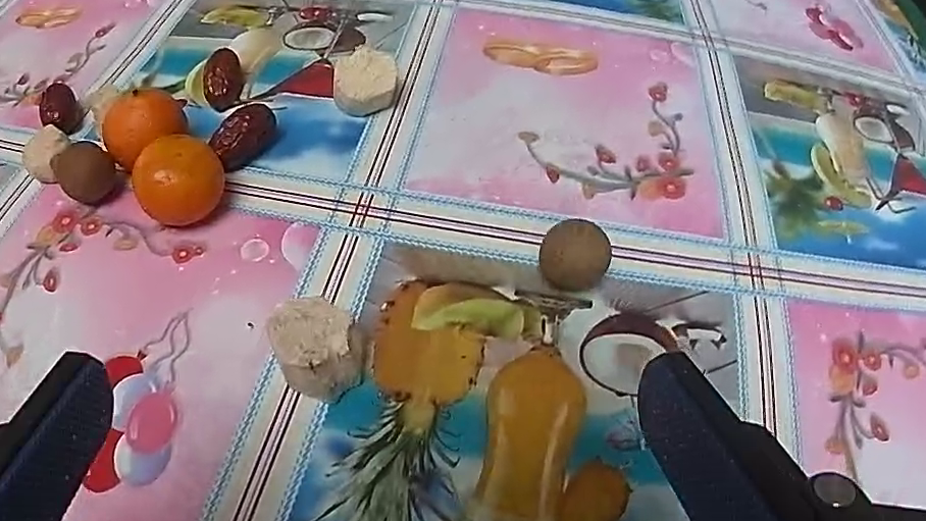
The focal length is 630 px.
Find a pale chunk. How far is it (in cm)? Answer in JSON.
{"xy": [314, 347], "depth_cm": 16.5}
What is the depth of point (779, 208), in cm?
21.3
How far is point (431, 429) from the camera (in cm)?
16.5
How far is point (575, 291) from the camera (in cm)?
18.8
